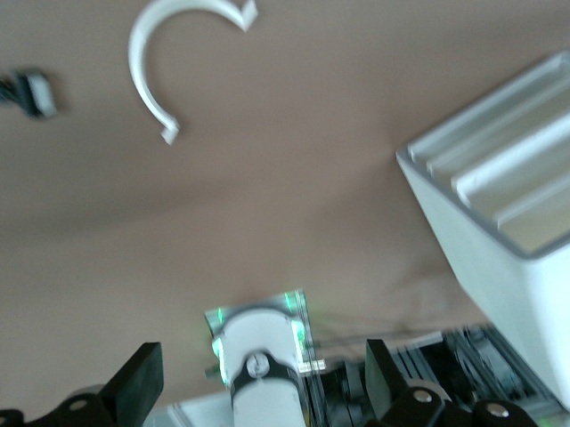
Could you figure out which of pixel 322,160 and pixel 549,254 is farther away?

pixel 322,160

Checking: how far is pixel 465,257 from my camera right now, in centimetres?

51.4 cm

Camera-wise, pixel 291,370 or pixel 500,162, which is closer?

pixel 500,162

